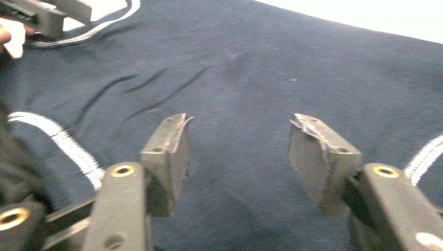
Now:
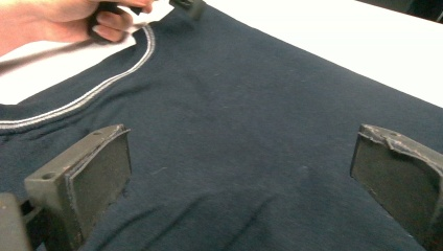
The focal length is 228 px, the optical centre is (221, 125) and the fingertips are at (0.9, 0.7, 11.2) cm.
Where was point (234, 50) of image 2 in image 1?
[198, 4]
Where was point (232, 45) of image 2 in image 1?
[197, 2]
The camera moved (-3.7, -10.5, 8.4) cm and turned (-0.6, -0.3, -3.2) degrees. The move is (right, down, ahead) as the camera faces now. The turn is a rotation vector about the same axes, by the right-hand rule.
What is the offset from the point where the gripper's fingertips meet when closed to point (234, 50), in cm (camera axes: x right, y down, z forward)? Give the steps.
Same point in image 1: (198, 4)
Lens distortion: small
Corrected for the turn = (198, 4) rotated by (0.6, 0.3, 3.2) degrees = (206, 0)
Shift in y = 0 − 50 = -50 px
Pixels from centre = 0 − 125 = -125 px
Depth = (focal length × move down − pixels from centre × move ahead) ÷ shift = (228 × (-10.5) − (-125) × 8.4) ÷ (-50) = (-2394 − (-1050)) ÷ (-50) = -1344 ÷ (-50) = 26.9 cm
Right of the camera = (x − centre x) × depth ÷ focal length = (234 − 221) × 26.9 ÷ 228 = 1.5 cm
Down from the camera = (y − centre y) × depth ÷ focal length = (50 − 125) × 26.9 ÷ 228 = -8.8 cm
Offset = (right, down, depth) − fingertips = (1.5, -8.8, 26.9) − (0.9, 0.7, 11.2) = (0.6, -9.5, 15.7) cm
Between the fingers? no
